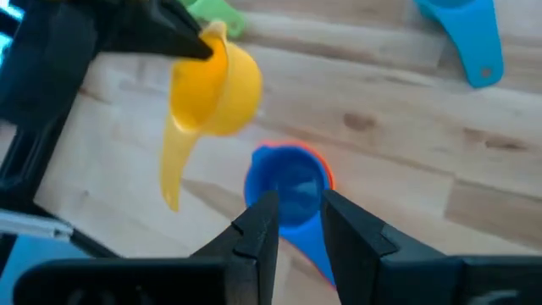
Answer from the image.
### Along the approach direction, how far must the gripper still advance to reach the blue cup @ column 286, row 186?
160 mm

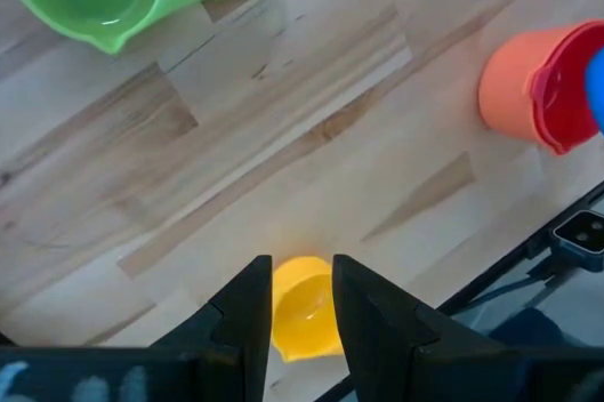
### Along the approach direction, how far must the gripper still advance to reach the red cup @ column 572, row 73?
163 mm

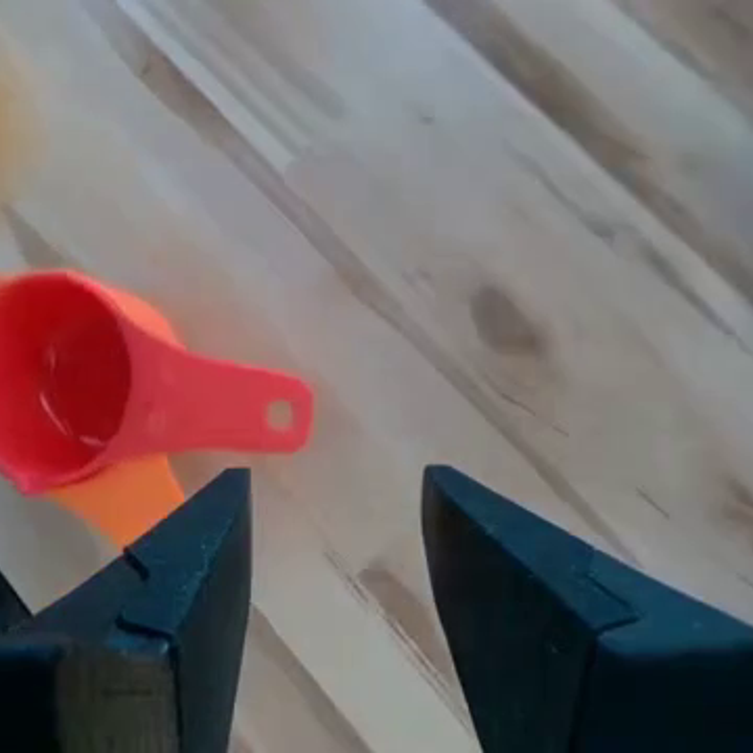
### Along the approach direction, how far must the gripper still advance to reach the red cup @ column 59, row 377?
177 mm

